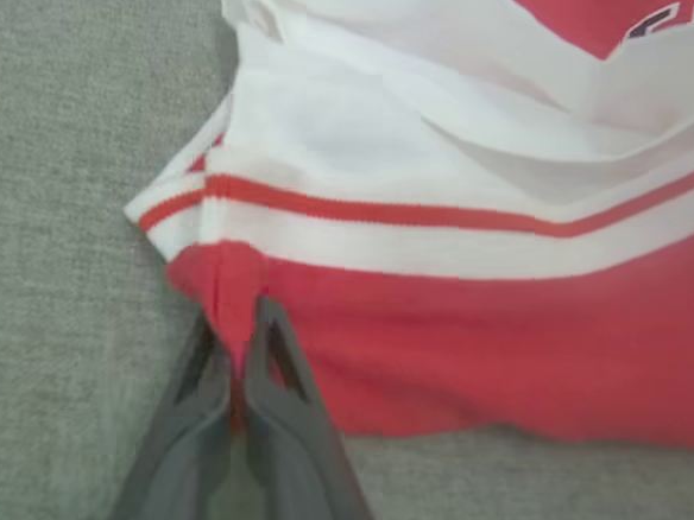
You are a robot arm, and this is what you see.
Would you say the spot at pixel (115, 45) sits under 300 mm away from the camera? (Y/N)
Y
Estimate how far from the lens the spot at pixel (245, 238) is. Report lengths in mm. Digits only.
107
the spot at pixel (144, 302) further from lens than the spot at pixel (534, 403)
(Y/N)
N
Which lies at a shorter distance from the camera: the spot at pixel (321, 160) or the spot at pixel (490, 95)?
spot at pixel (321, 160)
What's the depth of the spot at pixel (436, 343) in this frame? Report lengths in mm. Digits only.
119
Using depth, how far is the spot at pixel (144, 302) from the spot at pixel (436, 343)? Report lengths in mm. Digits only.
57
